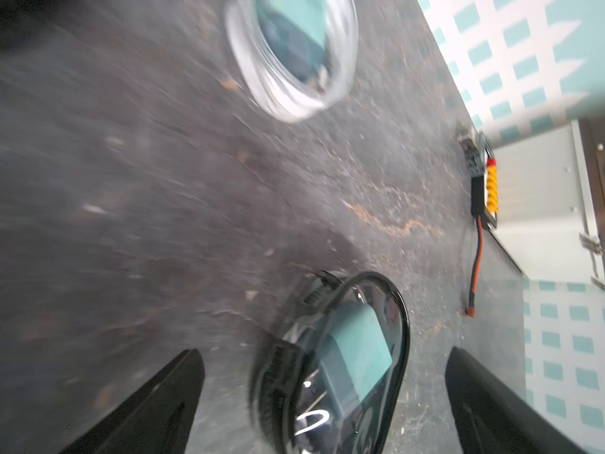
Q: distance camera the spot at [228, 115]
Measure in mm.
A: 146 millimetres
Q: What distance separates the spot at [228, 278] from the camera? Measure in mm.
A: 137 millimetres
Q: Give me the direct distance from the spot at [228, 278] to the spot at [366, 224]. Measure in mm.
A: 124 millimetres
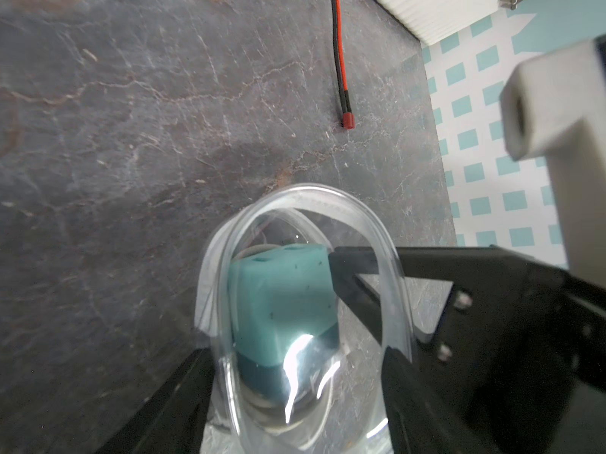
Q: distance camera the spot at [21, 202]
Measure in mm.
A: 72 millimetres
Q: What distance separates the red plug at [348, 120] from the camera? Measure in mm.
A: 212 millimetres
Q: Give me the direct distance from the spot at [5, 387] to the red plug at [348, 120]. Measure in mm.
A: 224 millimetres
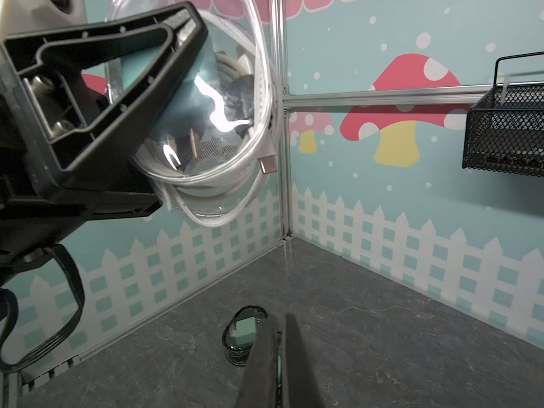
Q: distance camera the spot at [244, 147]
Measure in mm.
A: 111 millimetres
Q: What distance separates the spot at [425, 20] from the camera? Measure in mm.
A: 523 millimetres
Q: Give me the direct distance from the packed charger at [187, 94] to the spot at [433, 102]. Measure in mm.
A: 563 millimetres
